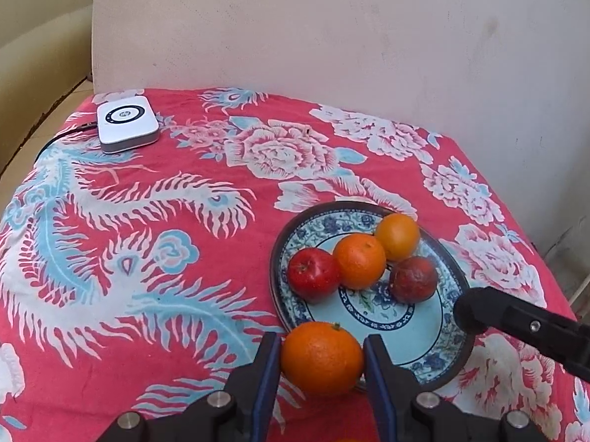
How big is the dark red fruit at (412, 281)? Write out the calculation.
Actual size ~ 2.9 cm
Edge pixels: (405, 259), (420, 302)
Size in pixels = sqrt((420 - 405)**2 + (302 - 259)**2) = 46 px
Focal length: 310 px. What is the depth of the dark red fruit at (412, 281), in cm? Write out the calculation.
Distance from the camera = focal length * actual size / size in pixels = 310 * 2.9 / 46 = 19.5 cm
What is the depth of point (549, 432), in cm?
16.6
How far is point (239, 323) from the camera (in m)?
0.163
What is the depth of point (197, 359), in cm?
14.4
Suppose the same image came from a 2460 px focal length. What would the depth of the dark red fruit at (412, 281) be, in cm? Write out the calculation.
Distance from the camera = focal length * actual size / size in pixels = 2460 * 2.9 / 46 = 155.1 cm
